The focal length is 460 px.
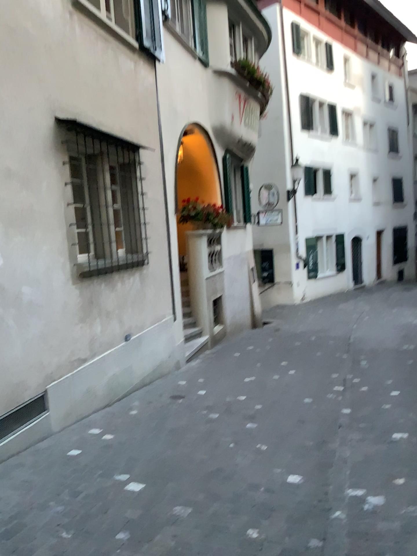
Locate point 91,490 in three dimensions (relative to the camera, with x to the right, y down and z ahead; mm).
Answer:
(-736, 1386, 2930)

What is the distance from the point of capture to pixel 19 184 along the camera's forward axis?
3674mm

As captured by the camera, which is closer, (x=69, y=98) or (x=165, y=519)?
(x=165, y=519)

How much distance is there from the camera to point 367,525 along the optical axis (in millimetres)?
2543

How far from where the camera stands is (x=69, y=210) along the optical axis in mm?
4328

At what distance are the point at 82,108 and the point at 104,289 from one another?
6.07 ft

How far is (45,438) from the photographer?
12.7 feet

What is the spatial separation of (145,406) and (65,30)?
150 inches

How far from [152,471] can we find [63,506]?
69 cm

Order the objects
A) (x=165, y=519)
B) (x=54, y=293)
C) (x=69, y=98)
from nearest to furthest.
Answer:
(x=165, y=519)
(x=54, y=293)
(x=69, y=98)

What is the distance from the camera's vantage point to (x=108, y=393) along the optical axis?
493 cm

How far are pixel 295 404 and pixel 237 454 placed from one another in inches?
61.0

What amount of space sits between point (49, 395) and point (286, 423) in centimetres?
217

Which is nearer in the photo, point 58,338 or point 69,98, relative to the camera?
point 58,338

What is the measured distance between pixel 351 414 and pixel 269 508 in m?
2.16

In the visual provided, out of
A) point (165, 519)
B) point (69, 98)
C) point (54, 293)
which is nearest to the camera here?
point (165, 519)

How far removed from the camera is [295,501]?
112 inches

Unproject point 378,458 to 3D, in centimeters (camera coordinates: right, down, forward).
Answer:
(129, 142, 352)

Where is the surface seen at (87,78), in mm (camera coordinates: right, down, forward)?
(-1231, -1976, 4723)

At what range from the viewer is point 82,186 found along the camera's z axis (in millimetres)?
4547

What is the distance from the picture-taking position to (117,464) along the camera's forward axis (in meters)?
3.35

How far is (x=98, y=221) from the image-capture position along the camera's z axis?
15.7 ft
